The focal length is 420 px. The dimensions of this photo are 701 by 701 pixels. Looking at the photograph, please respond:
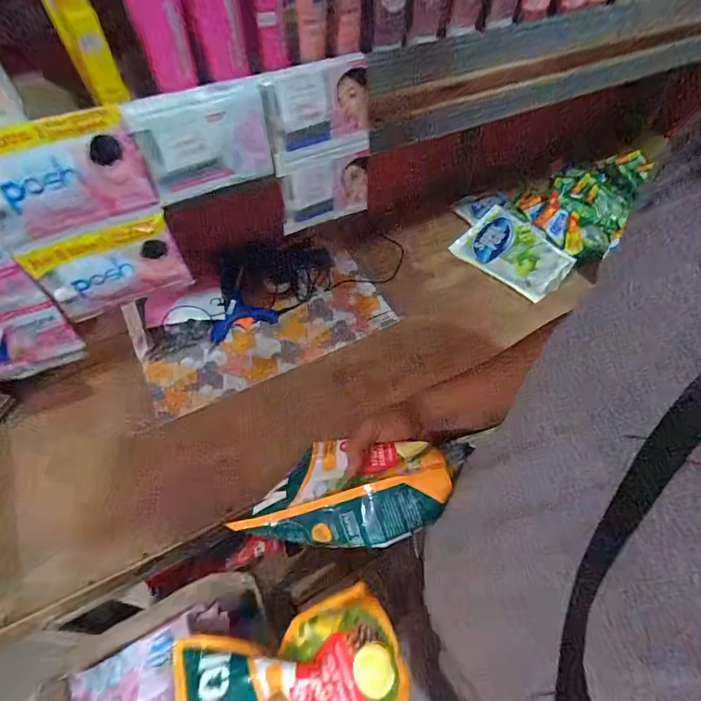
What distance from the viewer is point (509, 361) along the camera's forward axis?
0.484 m

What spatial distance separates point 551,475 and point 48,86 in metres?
0.676

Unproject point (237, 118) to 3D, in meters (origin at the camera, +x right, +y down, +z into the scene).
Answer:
(-0.102, -0.210, 0.382)

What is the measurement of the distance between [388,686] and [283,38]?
703mm

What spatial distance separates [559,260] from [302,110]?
2.171 feet

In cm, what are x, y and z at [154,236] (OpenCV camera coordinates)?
(-19.3, -11.3, 41.6)

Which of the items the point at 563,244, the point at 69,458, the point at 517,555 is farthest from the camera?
the point at 563,244

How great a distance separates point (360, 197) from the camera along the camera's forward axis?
50.3 centimetres

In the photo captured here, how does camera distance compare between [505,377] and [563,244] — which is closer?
[505,377]

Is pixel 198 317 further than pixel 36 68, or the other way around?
pixel 198 317

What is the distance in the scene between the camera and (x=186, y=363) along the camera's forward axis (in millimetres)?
797

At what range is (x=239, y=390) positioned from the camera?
2.483ft

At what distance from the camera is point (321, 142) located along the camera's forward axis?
1.404ft

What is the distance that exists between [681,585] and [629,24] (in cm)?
89.8

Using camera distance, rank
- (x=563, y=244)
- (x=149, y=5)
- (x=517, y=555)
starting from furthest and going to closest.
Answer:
1. (x=563, y=244)
2. (x=149, y=5)
3. (x=517, y=555)

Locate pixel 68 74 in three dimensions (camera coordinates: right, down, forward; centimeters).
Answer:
(-32.5, -31.7, 48.4)

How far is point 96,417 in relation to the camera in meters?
0.704

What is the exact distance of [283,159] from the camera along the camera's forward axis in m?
0.426

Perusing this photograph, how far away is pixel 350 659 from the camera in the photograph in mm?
388

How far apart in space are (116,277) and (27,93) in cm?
30.3

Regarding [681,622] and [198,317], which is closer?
[681,622]

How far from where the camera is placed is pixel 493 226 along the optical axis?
3.135 feet

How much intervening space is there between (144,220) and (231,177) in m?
0.093
